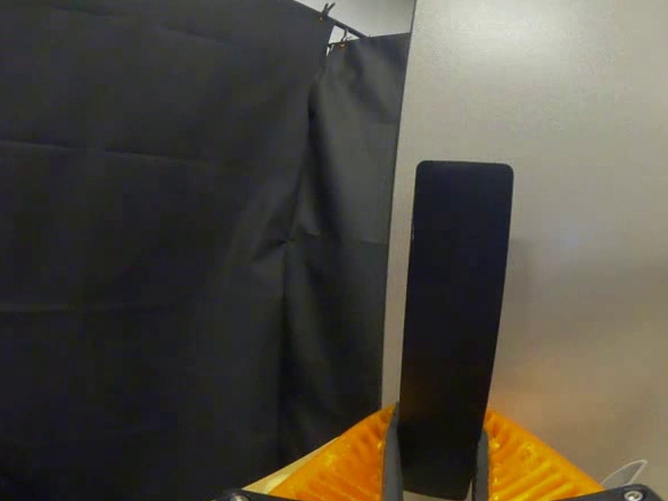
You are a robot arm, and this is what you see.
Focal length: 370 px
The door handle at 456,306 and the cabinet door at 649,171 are 104mm apart.
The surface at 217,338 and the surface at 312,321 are 259mm apart.
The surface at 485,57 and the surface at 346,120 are 923mm apart.
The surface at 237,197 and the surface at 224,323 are 367mm apart.
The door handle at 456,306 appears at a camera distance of 110mm.
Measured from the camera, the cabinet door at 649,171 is 103mm away.
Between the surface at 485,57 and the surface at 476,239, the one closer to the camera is the surface at 476,239.
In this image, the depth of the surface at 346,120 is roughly 1010mm.
